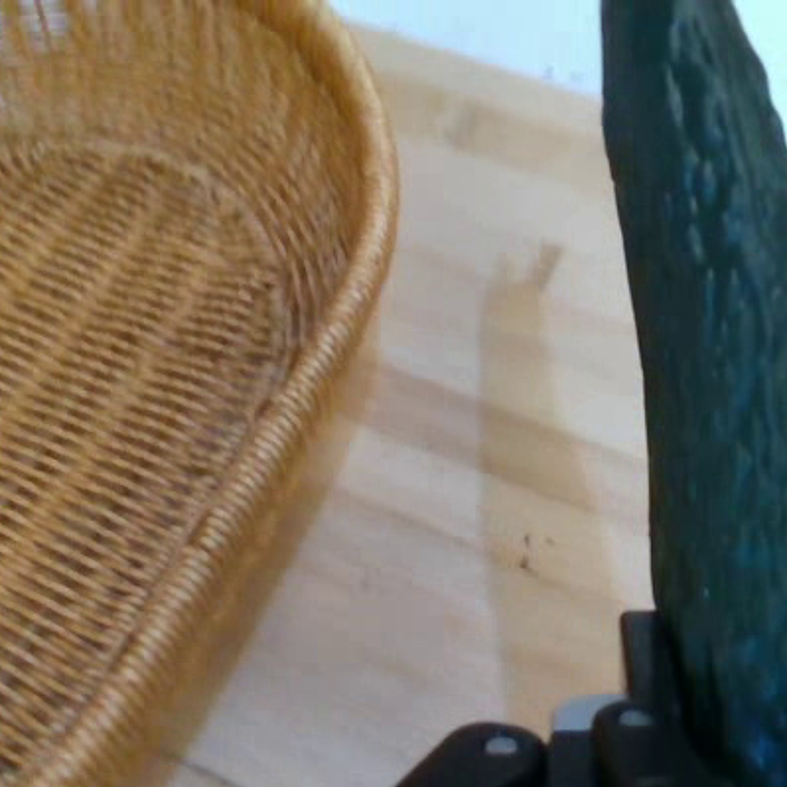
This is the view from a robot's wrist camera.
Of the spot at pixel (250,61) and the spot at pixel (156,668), the spot at pixel (250,61) is lower.
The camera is 13.3 inches above the tabletop.
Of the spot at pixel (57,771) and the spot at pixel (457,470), the spot at pixel (457,470) is lower.
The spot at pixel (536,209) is 0.0 inches above the tabletop.
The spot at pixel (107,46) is 1.2 inches above the tabletop.
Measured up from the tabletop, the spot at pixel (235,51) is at 1.7 inches.
